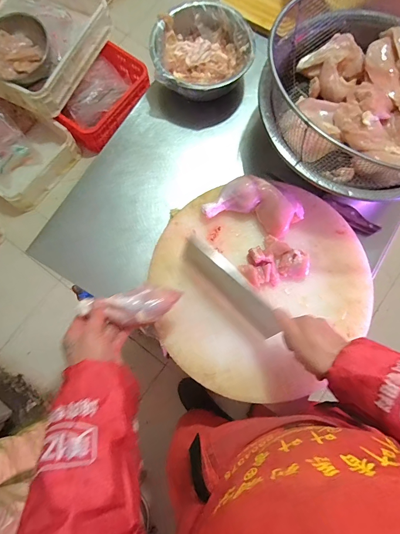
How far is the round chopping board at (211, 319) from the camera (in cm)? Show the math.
Edge pixels: (148, 282), (373, 282)
Real size ≈ 41.6 cm
Size in the image = 373 - 148 = 225 px
Focal length ≈ 330 px
Distance = focal length * real size / size in the image = 330 * 41.6 / 225 = 61.0 cm
